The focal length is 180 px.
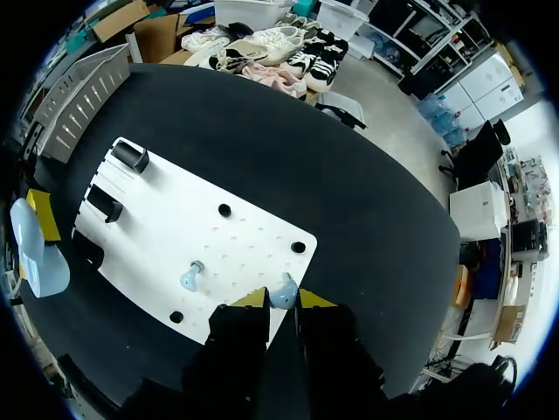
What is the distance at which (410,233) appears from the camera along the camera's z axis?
9.51 inches

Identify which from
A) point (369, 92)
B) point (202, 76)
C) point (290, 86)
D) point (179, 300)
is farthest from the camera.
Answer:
point (369, 92)

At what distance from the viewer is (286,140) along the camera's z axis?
216 millimetres

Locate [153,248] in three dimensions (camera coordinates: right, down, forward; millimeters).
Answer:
(-133, 30, 153)

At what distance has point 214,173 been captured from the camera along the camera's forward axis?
18.9 centimetres

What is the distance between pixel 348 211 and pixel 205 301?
191 mm

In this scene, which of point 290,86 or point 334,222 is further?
point 290,86

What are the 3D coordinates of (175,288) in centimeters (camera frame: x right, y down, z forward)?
(-10.7, 6.8, 15.2)

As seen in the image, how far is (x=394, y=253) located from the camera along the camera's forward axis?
0.23 m

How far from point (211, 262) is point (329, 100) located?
1477mm

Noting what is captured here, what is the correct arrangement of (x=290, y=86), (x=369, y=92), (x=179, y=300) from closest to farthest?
(x=179, y=300), (x=290, y=86), (x=369, y=92)

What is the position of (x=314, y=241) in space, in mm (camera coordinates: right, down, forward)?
(32, 22, 192)

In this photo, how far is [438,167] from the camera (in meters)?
1.51

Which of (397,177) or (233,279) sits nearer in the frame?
(233,279)

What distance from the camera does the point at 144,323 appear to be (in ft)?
0.46

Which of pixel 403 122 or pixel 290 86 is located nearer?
pixel 290 86

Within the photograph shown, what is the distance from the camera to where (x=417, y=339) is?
0.22m

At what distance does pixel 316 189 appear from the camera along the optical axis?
213 millimetres

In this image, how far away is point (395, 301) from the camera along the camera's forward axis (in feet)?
0.70

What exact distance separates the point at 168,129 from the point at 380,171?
306 millimetres

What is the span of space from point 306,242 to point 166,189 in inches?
6.30

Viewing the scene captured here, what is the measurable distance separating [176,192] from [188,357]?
187 millimetres

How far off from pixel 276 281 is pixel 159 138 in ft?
0.73
